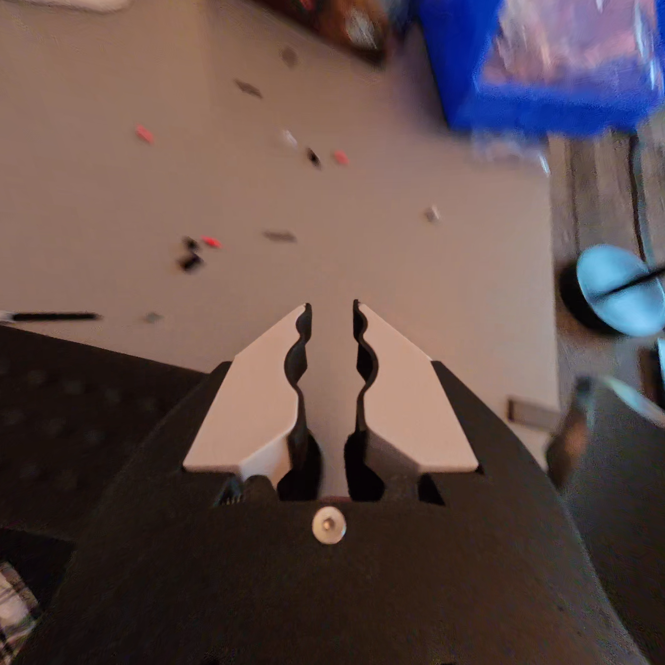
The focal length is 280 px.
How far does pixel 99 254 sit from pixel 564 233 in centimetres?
164.1

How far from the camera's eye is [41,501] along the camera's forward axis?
145 mm

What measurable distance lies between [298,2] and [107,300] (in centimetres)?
38.7

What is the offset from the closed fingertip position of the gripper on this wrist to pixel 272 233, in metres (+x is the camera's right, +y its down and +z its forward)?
(-0.052, -0.069, 0.085)

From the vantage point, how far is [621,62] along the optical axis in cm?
25.7

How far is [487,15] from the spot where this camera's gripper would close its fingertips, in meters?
0.289

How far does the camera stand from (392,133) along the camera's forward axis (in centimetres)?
29.6

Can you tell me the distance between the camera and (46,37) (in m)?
0.277

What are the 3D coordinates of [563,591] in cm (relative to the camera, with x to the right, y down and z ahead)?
(3.7, 4.2, 4.5)

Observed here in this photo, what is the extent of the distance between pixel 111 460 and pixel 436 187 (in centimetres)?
33.7

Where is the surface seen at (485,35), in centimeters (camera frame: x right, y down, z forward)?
(12.8, -25.0, 23.5)

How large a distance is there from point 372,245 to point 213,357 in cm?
16.0

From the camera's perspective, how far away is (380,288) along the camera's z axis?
23.4 centimetres

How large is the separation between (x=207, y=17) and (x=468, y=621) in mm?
516

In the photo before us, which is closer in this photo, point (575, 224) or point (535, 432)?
point (535, 432)

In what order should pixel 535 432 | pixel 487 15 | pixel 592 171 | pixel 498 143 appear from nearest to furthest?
pixel 535 432 → pixel 487 15 → pixel 498 143 → pixel 592 171

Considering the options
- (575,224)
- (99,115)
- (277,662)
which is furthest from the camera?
(575,224)

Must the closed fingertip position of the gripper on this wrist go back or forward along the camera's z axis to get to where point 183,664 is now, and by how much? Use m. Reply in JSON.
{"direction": "back", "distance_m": 0.116}

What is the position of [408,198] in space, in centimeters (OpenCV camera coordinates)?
(7.4, -12.9, 26.9)

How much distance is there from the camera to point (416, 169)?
11.15 inches

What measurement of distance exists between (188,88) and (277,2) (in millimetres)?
167

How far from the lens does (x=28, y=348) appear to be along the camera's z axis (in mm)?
169

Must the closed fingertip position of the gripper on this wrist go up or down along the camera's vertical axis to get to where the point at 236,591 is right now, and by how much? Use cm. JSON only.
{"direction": "down", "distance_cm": 5.4}

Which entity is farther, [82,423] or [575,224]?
[575,224]

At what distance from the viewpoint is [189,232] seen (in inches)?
9.00

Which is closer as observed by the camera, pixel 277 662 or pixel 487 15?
pixel 277 662

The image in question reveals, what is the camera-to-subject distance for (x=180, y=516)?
54 mm
